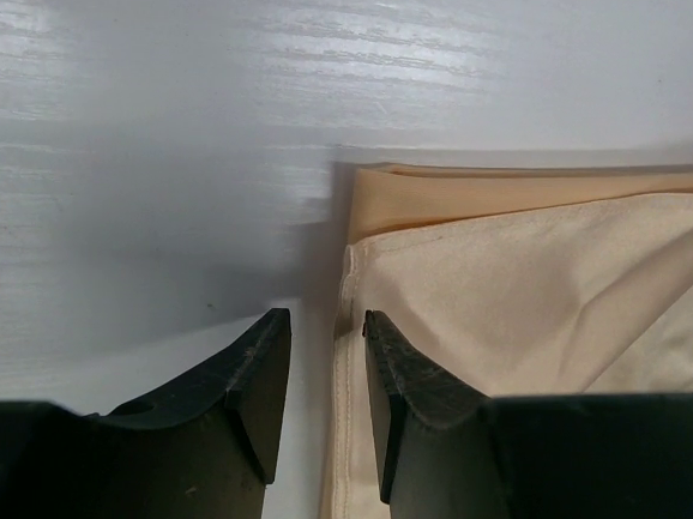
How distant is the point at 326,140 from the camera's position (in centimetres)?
13.8

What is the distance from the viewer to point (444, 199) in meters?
0.156

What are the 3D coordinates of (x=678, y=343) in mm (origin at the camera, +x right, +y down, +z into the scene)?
(187, 47, 262)

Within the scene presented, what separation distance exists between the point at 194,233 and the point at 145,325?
0.033m

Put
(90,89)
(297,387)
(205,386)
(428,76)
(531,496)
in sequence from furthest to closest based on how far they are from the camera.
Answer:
1. (297,387)
2. (428,76)
3. (90,89)
4. (205,386)
5. (531,496)

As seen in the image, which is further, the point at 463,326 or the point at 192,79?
the point at 463,326

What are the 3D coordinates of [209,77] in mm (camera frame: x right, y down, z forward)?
(-35, -46, 119)

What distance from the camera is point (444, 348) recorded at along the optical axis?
18.9 centimetres

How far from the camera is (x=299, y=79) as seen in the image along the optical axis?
0.128 m

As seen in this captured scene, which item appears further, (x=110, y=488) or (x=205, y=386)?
(x=205, y=386)

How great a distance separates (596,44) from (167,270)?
0.159 meters

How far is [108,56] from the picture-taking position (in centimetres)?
10.9

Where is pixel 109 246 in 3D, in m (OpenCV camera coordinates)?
(-0.064, -0.004, 0.127)

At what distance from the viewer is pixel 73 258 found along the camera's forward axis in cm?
12.4

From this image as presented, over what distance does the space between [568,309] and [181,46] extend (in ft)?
0.605

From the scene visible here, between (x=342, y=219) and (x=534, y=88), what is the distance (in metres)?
0.079

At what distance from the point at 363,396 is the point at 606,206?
12.3cm

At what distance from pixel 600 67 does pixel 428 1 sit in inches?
2.89

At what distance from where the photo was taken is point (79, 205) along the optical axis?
0.392 ft

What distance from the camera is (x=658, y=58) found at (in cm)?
17.2

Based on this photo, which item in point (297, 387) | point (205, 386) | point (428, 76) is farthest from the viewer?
point (297, 387)

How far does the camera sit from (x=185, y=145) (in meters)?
0.123

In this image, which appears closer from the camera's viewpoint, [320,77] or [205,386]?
[205,386]
